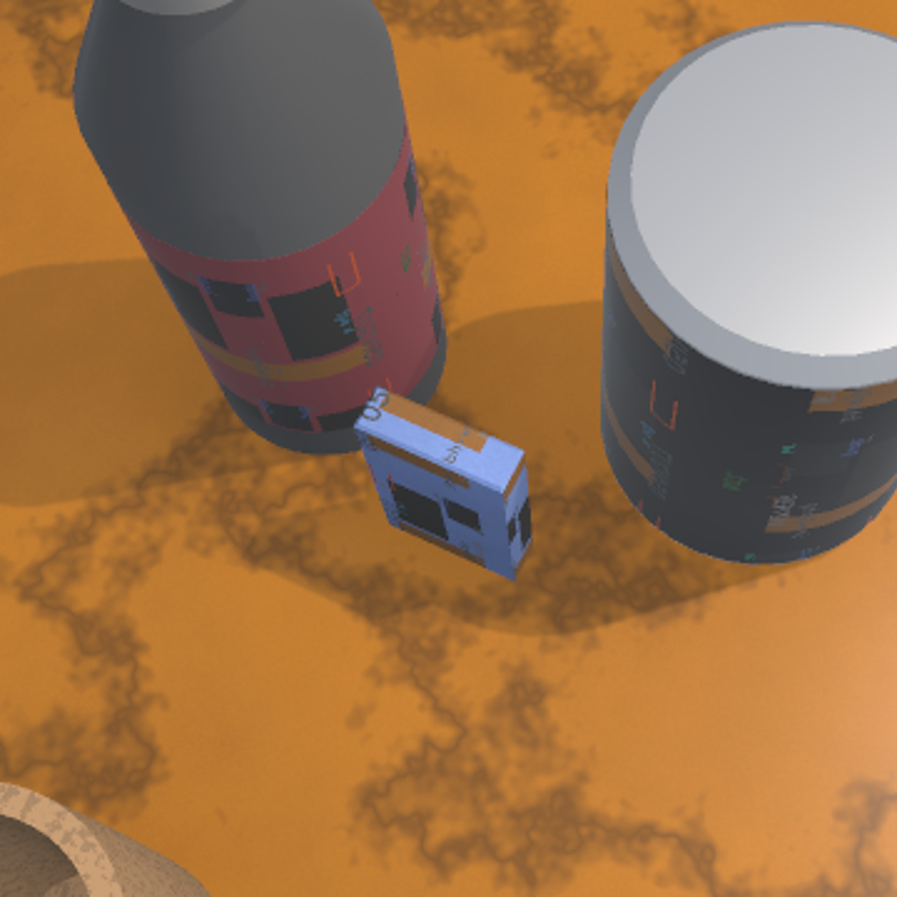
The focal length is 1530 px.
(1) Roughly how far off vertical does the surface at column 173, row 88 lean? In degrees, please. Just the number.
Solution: 25
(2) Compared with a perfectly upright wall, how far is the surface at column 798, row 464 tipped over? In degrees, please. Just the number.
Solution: 0
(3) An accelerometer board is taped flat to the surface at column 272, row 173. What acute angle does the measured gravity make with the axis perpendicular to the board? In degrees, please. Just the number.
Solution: 65
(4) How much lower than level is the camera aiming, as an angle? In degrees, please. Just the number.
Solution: 68
